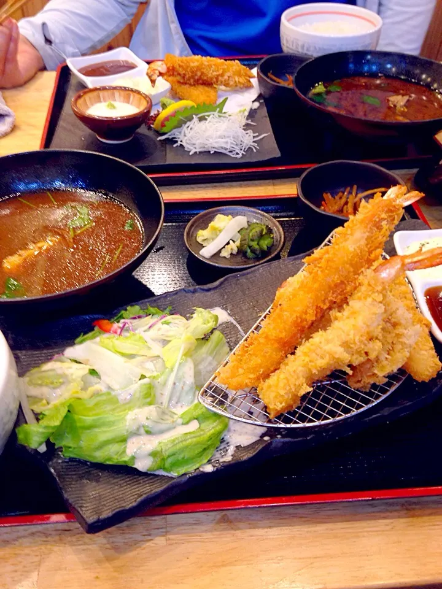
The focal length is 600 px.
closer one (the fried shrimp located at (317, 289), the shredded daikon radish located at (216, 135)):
The fried shrimp
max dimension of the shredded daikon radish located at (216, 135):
4.3 in
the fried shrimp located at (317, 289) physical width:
1.3 in
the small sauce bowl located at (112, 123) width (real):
3.0 in
